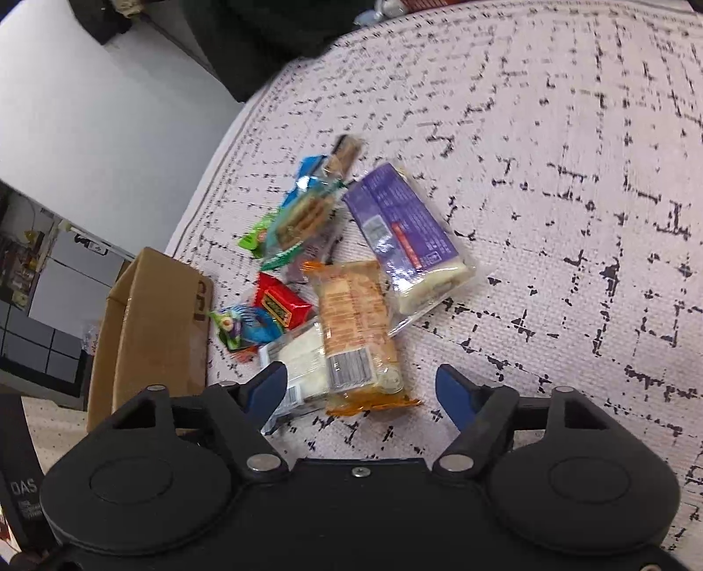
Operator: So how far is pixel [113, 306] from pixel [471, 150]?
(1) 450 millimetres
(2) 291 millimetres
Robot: 1
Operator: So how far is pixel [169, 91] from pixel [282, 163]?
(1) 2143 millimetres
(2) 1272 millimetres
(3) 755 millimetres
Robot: 2
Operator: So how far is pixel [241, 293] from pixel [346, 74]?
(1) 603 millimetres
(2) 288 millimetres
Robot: 2
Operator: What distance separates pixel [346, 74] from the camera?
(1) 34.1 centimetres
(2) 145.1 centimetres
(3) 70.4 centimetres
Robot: 1
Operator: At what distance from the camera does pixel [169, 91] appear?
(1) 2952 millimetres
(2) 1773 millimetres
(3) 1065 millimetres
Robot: 3
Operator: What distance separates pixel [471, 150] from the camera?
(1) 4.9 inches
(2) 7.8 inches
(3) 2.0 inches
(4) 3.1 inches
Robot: 2
